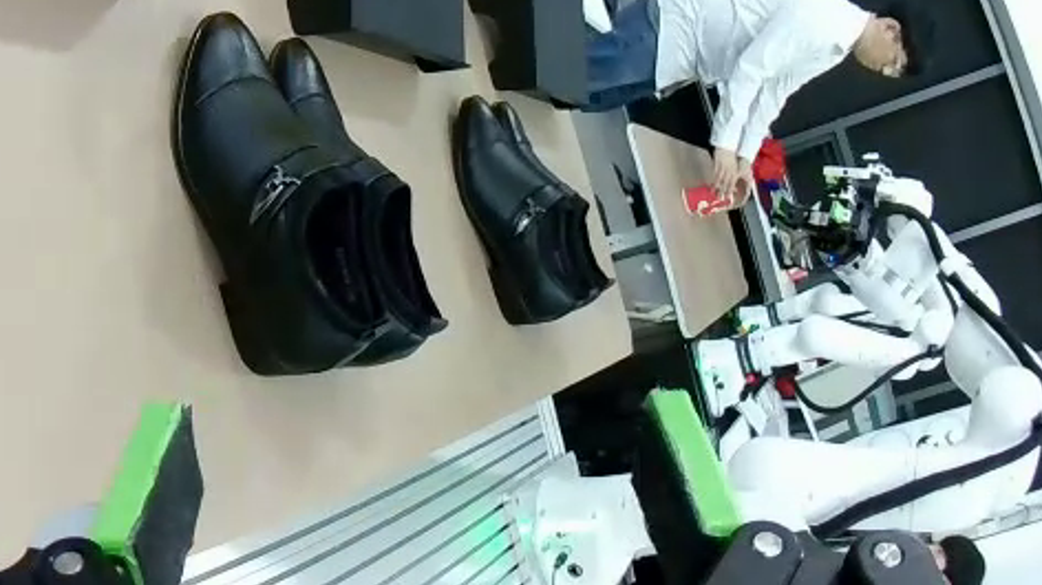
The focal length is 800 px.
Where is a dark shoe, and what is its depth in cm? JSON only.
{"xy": [279, 199], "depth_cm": 50.4}
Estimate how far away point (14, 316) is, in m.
0.40
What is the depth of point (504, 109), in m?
0.98
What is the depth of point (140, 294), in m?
0.48
